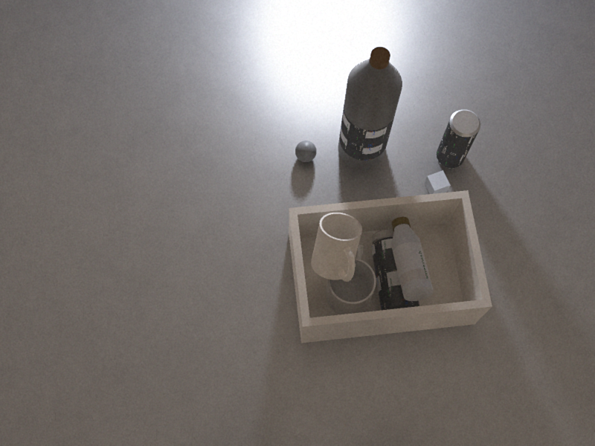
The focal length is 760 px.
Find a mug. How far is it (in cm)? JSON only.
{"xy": [335, 250], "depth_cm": 117.4}
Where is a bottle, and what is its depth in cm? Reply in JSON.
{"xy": [369, 110], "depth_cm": 120.6}
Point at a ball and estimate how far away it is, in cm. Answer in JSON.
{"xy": [306, 151], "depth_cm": 138.1}
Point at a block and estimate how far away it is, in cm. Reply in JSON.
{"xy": [437, 183], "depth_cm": 136.9}
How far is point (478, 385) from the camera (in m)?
1.272
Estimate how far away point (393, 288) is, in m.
1.262
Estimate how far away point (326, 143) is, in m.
1.430
